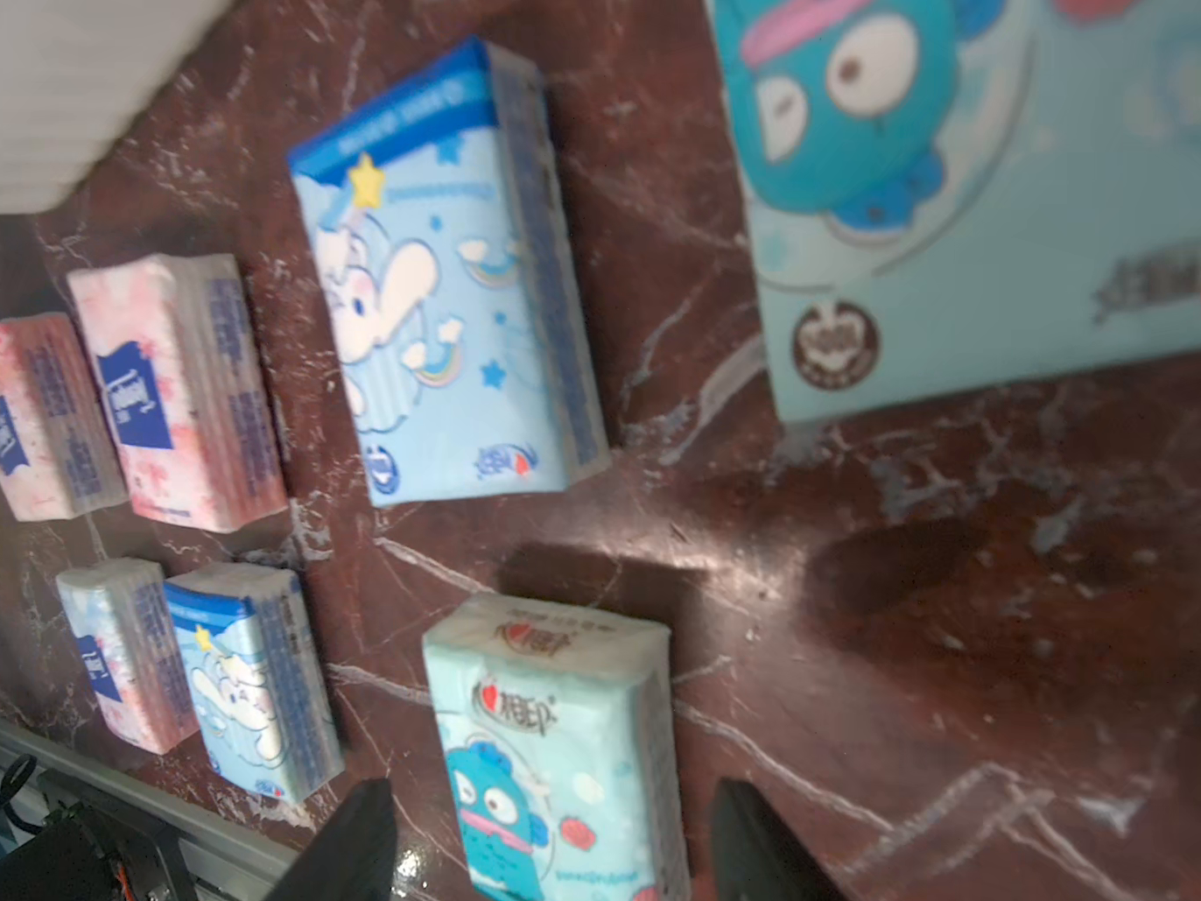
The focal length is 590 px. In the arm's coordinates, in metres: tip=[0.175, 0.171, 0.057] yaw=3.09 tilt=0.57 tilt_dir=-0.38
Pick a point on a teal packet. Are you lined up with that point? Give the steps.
Teal packet: pixel (540, 683)
Going straight down, the gripper lands at: (620, 715)
Offset right in the image: about -0.017 m
Offset up in the image: about 0.002 m
Image right, in the arm's axes = (cos(yaw), sin(yaw)) = (cos(3.09), sin(3.09)) = (-0.999, 0.052)
Image up, in the arm's axes = (-sin(yaw), cos(yaw)) = (-0.052, -0.999)
Move = offset right * image right + offset up * image up = -0.017 * (-0.999, 0.052) + 0.002 * (-0.052, -0.999) = (0.017, -0.003) m
New position = tip + move = (0.175, 0.171) + (0.017, -0.003) = (0.192, 0.168) m
Length of the move = sqrt(0.017^2 + (-0.003)^2) = 0.017 m
Lined up (within 0.02 m)? 0.017 < 0.02, so yes
